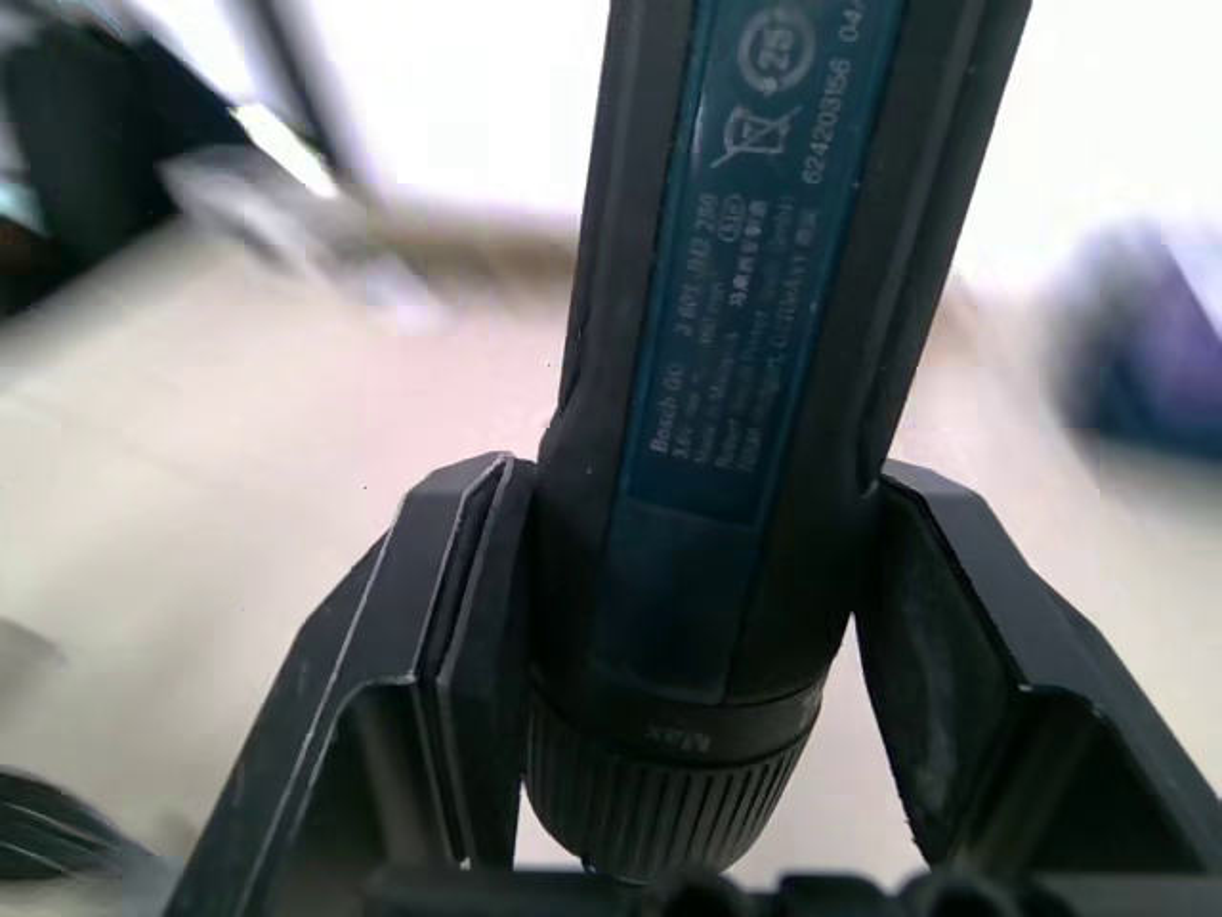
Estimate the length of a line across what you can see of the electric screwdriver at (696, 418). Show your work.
Physical span ≈ 3.2 cm
Edge pixels: (560, 397), (886, 449)
Span in the image = √((886 − 560)² + (449 − 397)²) = 330 px
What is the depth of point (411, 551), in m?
0.07
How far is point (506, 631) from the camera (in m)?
0.07
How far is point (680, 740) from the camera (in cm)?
8.1
